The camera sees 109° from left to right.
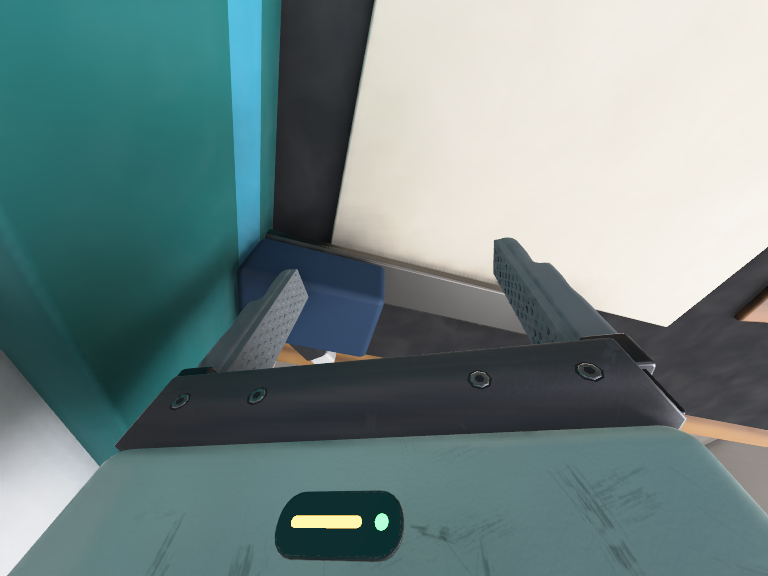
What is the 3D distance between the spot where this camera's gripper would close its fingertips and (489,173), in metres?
0.114

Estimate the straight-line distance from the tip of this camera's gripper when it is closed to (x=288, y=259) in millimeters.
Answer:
78

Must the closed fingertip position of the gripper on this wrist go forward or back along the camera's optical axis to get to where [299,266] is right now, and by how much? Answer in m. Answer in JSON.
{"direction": "forward", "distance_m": 0.032}

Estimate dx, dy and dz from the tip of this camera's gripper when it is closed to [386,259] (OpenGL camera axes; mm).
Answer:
(-3, 15, -87)

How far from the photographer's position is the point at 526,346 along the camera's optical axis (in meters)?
0.062

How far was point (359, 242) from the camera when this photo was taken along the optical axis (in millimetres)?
236

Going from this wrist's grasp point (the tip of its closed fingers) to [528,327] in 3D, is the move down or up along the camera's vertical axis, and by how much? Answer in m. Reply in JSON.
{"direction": "down", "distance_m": 0.024}

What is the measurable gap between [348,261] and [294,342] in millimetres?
72

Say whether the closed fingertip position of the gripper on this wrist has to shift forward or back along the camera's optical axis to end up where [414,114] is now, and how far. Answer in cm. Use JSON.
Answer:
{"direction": "forward", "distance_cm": 2.7}

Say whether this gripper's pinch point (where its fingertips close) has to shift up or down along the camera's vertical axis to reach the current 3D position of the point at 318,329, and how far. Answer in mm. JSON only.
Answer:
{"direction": "down", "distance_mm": 39}

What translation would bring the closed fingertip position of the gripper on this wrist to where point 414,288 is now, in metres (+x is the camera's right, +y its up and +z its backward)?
(0.023, -0.010, -0.098)

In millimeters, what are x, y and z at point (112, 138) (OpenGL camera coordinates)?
(-72, 39, -73)

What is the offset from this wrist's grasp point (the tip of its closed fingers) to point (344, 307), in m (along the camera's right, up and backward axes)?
(-0.031, -0.023, -0.031)

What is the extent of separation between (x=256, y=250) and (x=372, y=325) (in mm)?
93

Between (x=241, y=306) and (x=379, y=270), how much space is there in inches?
3.85

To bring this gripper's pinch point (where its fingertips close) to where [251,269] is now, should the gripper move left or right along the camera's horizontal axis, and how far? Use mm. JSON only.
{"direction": "left", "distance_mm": 86}

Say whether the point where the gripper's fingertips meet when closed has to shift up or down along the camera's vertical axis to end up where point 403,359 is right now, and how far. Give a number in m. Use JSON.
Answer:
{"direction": "down", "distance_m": 0.027}

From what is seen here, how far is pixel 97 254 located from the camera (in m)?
0.076

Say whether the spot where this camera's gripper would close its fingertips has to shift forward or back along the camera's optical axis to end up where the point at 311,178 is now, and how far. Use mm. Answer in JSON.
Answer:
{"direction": "forward", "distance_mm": 58}

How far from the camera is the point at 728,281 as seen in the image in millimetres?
264
